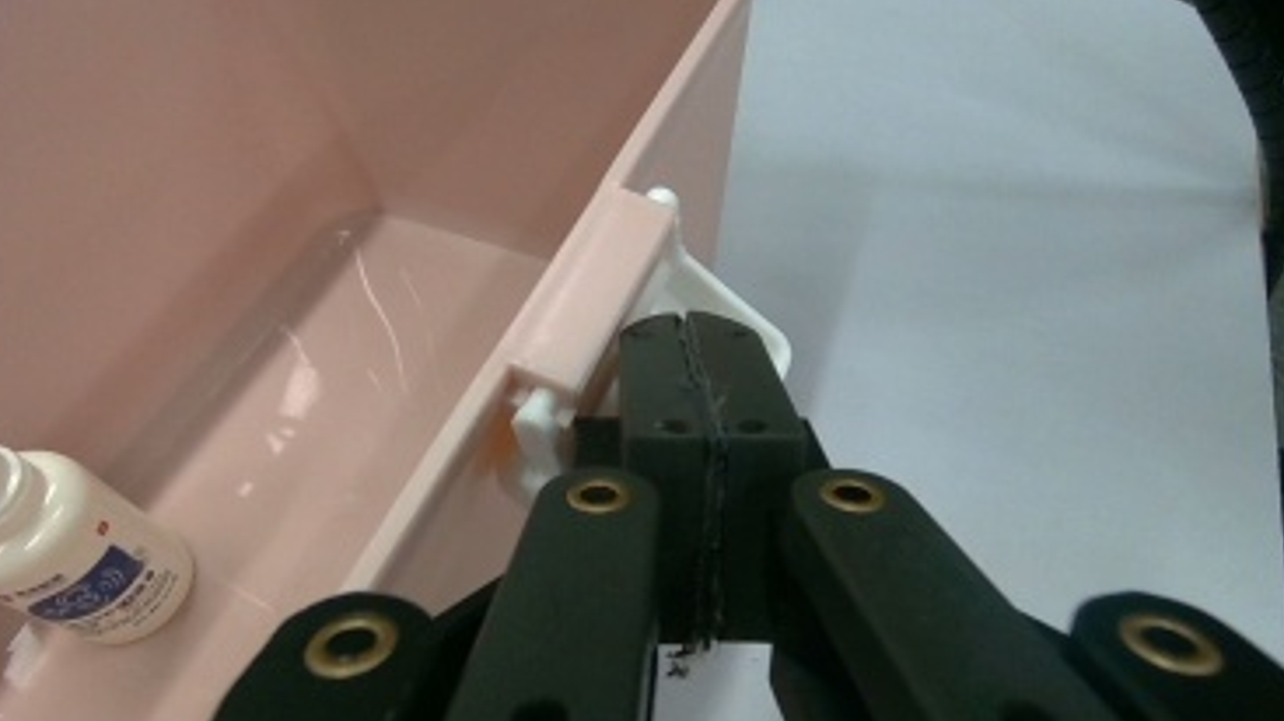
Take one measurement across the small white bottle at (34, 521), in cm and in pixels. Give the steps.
Actual size ~ 3.1 cm
Edge pixels: (3, 601), (59, 458)
Size in the image = sqrt((59 - 3)**2 + (601 - 458)**2) = 154 px
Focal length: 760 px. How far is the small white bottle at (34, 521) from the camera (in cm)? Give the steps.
Depth = focal length * actual size / size in the image = 760 * 3.1 / 154 = 15.3 cm
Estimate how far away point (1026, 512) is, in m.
0.213
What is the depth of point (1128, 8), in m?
0.356
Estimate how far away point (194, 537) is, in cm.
21.0
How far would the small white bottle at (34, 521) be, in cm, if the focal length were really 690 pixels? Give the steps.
Depth = focal length * actual size / size in the image = 690 * 3.1 / 154 = 13.9 cm
